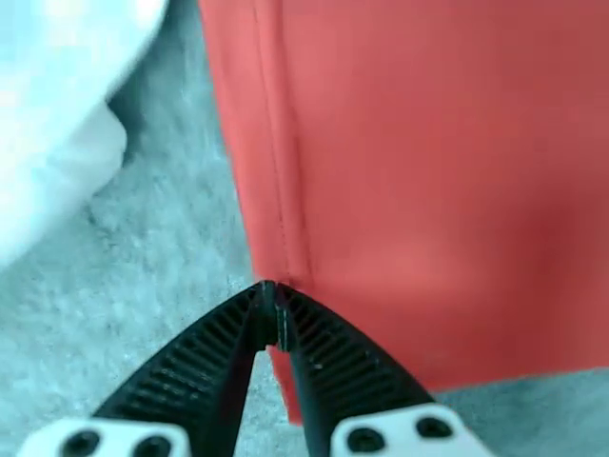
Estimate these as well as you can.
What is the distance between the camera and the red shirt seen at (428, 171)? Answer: 127 millimeters.
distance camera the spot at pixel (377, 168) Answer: 127 millimeters.
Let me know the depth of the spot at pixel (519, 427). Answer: 169 millimeters.
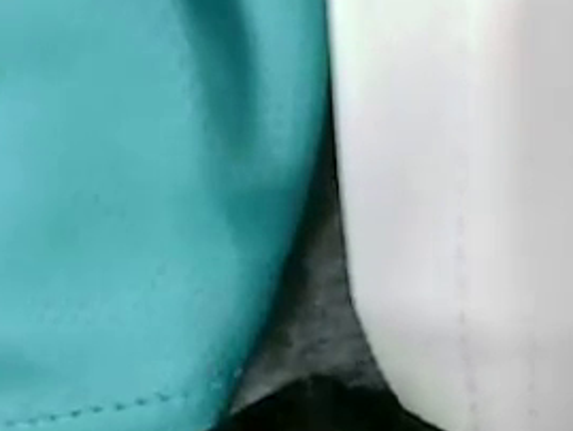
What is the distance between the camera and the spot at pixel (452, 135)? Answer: 102 millimeters.
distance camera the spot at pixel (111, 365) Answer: 111 millimeters.
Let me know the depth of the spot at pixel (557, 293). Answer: 111 millimeters.
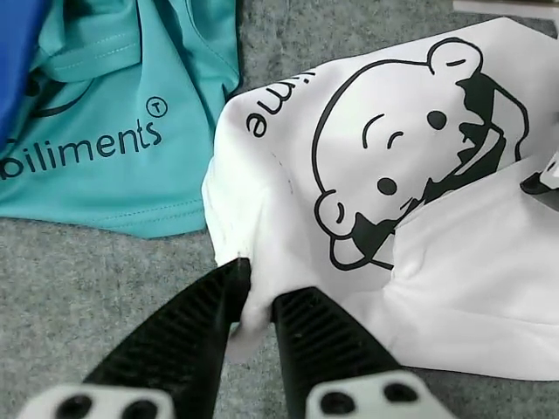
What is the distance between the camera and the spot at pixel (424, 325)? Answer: 227 millimeters.
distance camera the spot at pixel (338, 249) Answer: 222 millimeters.
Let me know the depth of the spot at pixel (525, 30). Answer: 230 millimeters.
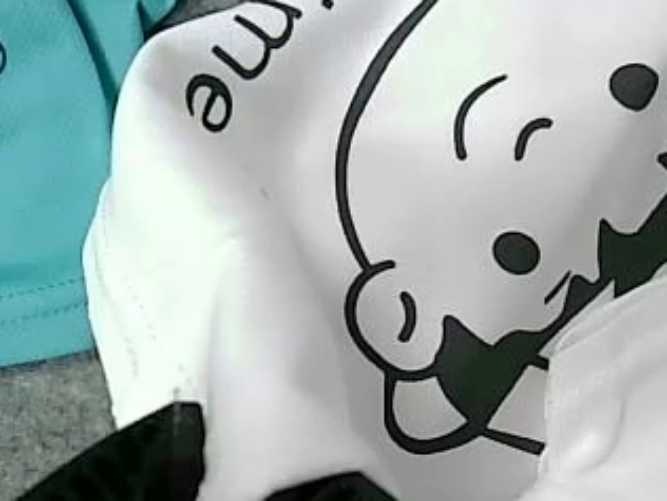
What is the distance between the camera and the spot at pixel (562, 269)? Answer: 232 millimeters.
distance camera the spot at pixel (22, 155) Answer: 236 millimeters.
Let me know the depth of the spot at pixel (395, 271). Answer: 217 millimeters.
